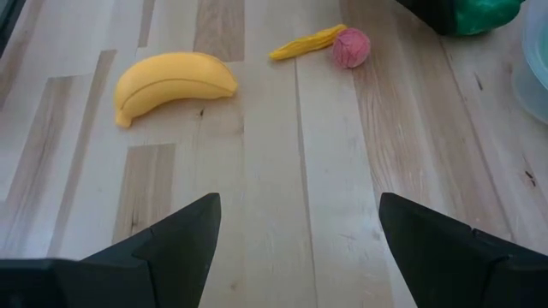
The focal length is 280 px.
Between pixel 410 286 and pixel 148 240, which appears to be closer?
pixel 148 240

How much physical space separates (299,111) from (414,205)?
0.134 meters

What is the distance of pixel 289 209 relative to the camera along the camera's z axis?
0.185 meters

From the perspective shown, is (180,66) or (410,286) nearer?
(410,286)

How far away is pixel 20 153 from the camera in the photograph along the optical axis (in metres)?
0.218

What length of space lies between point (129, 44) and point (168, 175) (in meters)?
0.140

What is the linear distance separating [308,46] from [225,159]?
0.115m

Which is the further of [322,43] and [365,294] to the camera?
[322,43]

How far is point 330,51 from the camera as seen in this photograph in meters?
0.233

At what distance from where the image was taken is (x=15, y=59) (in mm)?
257

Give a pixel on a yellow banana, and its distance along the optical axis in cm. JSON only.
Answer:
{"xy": [175, 81], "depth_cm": 20.0}

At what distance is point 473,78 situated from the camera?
21.3cm

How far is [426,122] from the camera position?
20.2 cm

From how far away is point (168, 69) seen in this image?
0.199 m

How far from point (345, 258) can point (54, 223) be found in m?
0.200

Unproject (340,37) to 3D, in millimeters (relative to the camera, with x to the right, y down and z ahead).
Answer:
(49, -90, 209)

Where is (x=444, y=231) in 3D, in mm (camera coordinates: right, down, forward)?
(44, 20, 72)

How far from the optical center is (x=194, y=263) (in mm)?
80
